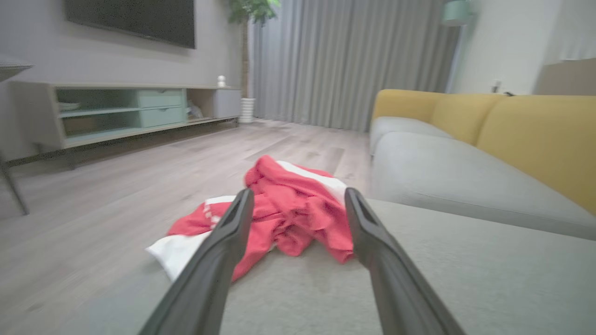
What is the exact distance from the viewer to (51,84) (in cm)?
114.2

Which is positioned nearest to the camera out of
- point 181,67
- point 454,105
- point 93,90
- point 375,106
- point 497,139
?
point 497,139

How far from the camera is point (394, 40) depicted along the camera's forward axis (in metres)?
3.097

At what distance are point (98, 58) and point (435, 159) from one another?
7.493ft

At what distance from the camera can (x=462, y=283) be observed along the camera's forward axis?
261 mm

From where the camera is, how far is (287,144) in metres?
2.400

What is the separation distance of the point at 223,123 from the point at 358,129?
2028 mm

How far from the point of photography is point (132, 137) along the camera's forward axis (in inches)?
81.36

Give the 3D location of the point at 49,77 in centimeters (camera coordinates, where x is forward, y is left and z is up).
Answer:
(135.4, 158.5, 64.4)

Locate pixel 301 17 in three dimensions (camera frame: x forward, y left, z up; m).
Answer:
(3.305, -0.049, 2.367)

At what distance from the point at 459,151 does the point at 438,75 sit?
2.655 meters

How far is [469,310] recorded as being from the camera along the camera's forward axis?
0.227 m

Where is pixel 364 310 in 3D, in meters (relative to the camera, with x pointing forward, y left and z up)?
(0.226, -0.066, -0.133)

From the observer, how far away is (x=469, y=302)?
23.5 centimetres

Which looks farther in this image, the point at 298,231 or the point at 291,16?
the point at 291,16

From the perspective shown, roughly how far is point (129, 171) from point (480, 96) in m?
2.422

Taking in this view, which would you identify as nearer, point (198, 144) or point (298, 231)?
point (298, 231)

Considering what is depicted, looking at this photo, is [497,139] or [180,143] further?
[180,143]

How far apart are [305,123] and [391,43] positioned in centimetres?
166.1

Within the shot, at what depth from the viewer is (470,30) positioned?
2580 mm

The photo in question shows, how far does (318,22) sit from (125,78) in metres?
2.677

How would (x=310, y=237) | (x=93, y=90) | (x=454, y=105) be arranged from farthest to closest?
(x=454, y=105)
(x=93, y=90)
(x=310, y=237)

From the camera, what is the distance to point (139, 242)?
81.7cm
